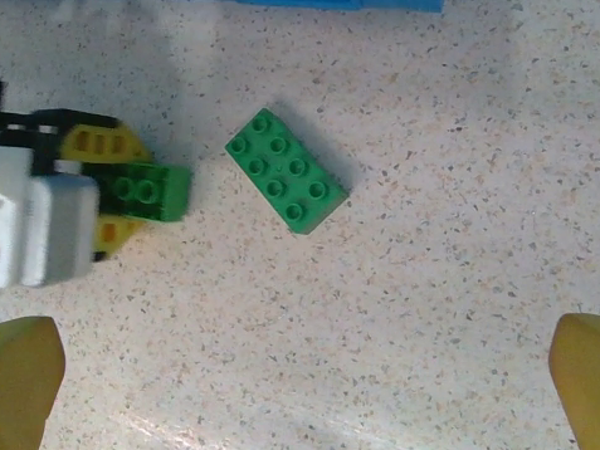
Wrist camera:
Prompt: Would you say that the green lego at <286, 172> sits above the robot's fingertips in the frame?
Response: Yes.

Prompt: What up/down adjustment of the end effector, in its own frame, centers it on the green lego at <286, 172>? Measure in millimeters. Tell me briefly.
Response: Move 48 mm down.

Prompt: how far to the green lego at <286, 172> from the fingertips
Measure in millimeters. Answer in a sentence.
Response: Measured at the fingertips, my distance to the green lego at <286, 172> is 165 mm.

